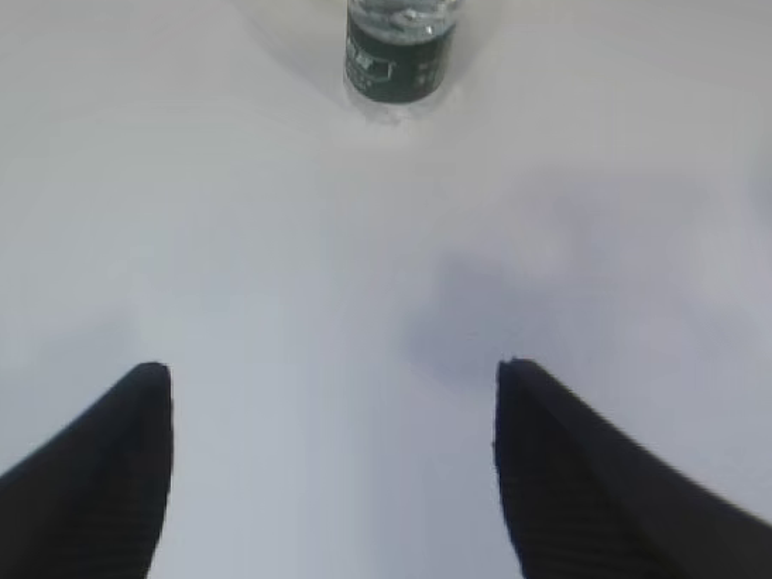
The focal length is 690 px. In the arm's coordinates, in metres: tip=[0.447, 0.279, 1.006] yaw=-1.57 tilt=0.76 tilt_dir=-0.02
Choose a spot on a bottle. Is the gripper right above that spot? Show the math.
Bottle: at (405, 10)
Spot straight below the gripper: (317, 476)
Gap right in the picture ~ 0.038 m
Gap up in the picture ~ 0.202 m
Picture right, in the arm's axes = (cos(yaw), sin(yaw)) = (cos(-1.57), sin(-1.57)) = (0.001, -1.000)
Picture up, in the arm's axes = (-sin(yaw), cos(yaw)) = (1.000, 0.001)
Move = gap right * picture right + gap up * picture up = 0.038 * (0.001, -1.000) + 0.202 * (1.000, 0.001) = (0.202, -0.038) m
New position = tip + move = (0.447, 0.279) + (0.202, -0.038) = (0.649, 0.241) m
Length of the move = sqrt(0.202**2 + (-0.038)**2) = 0.206 m
Lined up (within 0.02 m)? 0.206 >= 0.02, so no
